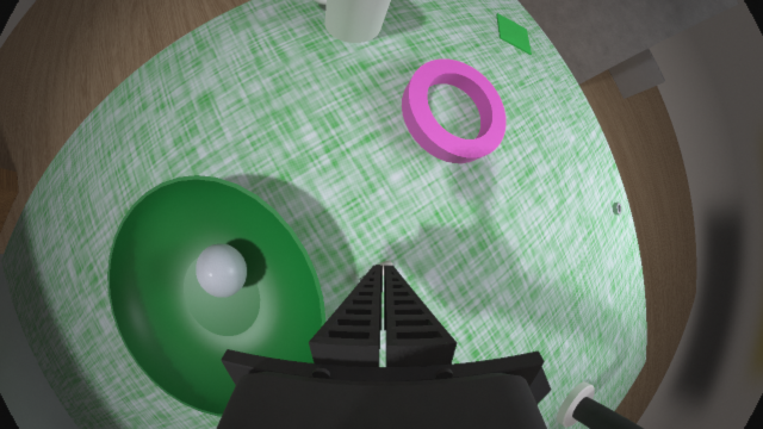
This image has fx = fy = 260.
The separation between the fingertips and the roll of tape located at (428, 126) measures 0.156 m.
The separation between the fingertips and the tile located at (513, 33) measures 0.401 m.
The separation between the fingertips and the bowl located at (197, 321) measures 0.197 m.
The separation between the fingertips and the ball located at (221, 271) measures 0.122 m.
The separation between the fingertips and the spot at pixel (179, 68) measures 0.307 m.
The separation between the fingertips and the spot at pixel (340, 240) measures 0.108 m.
